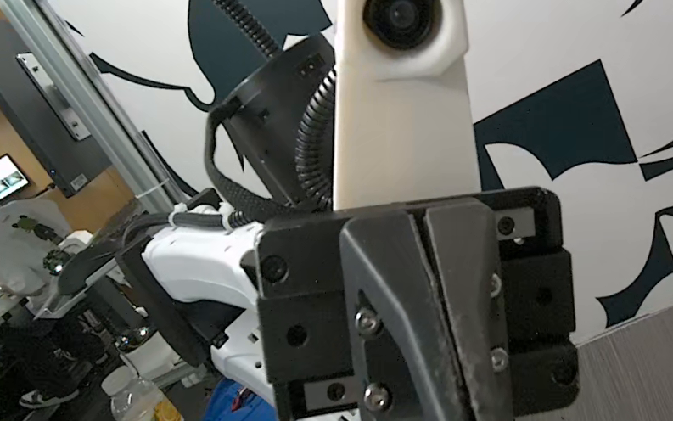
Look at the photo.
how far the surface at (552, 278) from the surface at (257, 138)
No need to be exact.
I get 5 inches.
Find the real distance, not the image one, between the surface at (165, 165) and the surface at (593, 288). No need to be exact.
Best guess: 23 inches.
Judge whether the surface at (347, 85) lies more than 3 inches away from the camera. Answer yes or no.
yes
